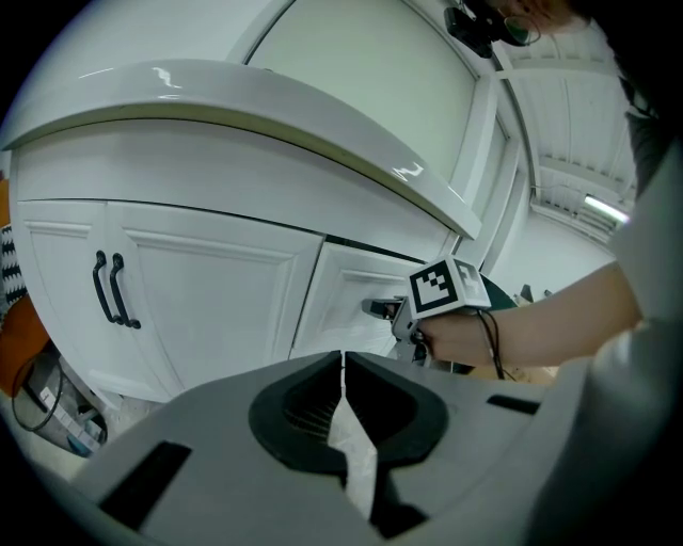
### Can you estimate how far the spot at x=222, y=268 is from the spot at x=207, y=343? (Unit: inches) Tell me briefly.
From the spot at x=207, y=343 to the spot at x=222, y=268 it is 6.0 in.

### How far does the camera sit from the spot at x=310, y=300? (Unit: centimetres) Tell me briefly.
From the viewpoint of this photo, the spot at x=310, y=300 is 25.7 cm away.

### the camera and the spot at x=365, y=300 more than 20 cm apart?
yes

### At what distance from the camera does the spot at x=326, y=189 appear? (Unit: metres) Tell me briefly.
The estimated depth of the spot at x=326, y=189 from the camera is 0.187 m.

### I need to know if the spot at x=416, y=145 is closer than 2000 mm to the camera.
yes

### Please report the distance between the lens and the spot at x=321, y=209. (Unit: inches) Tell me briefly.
From the lens, the spot at x=321, y=209 is about 7.8 in away.

